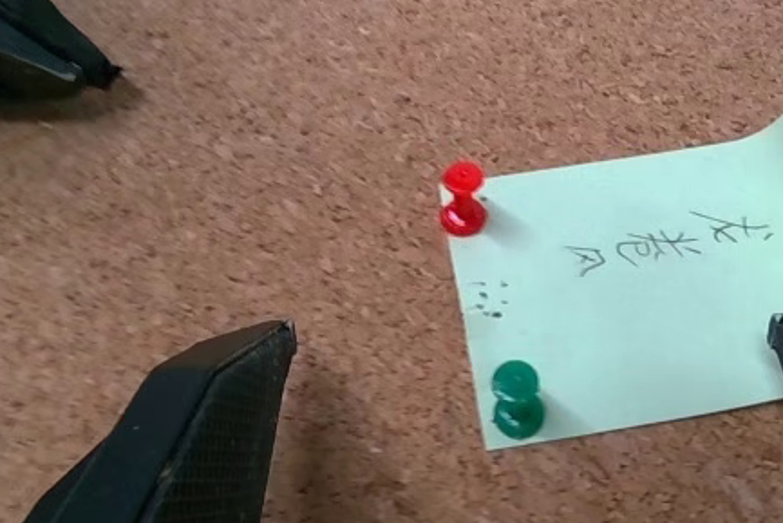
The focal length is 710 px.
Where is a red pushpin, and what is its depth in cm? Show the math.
Position in the image: (462, 218)
Edge pixels: (463, 161), (463, 236)
Span in the image = 236 - 161 = 75 px
True span ≈ 1.4 cm
Depth = focal length × true span / span in the image = 710 × 1.4 / 75 = 13.3 cm
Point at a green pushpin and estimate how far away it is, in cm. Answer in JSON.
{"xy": [518, 413], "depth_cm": 10.7}
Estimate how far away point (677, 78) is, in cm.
14.6
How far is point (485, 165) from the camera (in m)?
0.135
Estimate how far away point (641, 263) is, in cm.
12.3
